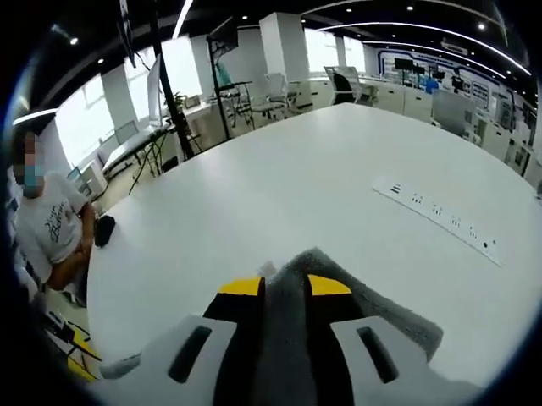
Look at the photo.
Need to know if the surface at (299, 306) is further from the camera than the surface at (317, 90). Return JSON. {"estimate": false}
What's the depth to the surface at (228, 231)? [inches] No need to be exact. Return JSON. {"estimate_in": 10}
Okay, the surface at (184, 147) versus the surface at (286, 271): which one's closer to the camera? Return JSON. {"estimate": "surface at (286, 271)"}
Which has the lower depth value, the surface at (281, 246) or the surface at (281, 116)? Return JSON. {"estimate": "surface at (281, 246)"}
